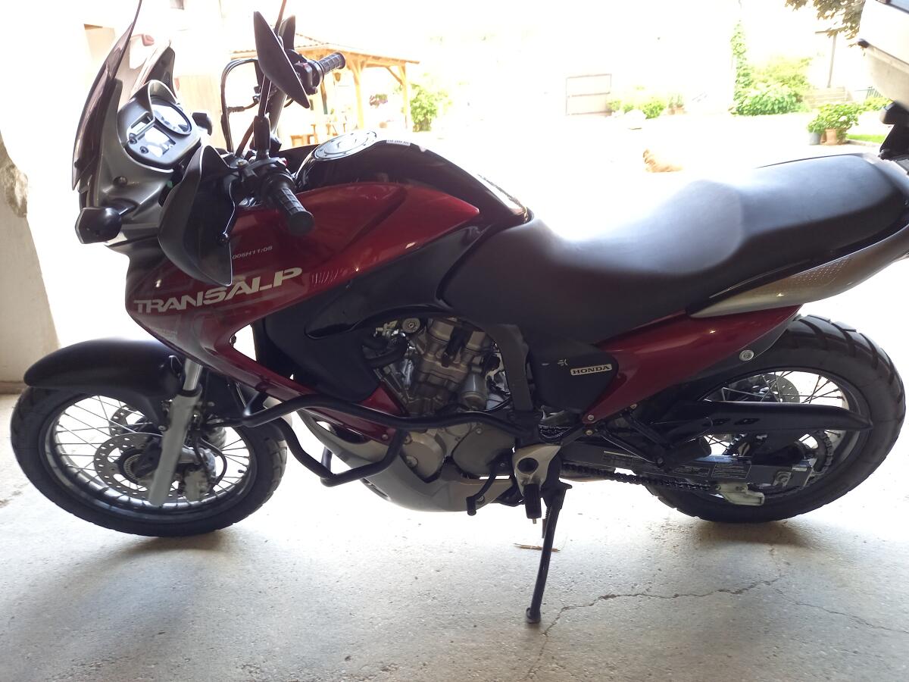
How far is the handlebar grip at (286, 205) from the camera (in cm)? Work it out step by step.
Opposite edges: (271, 178), (307, 234)
Actual span ≈ 9.5 cm
Span in pixels = √((307 - 271)² + (234 - 178)²) = 67 px
Focal length ≈ 660 px
Distance from the camera = focal length · actual span / span in pixels = 660 · 9.5 / 67 = 93.6 cm
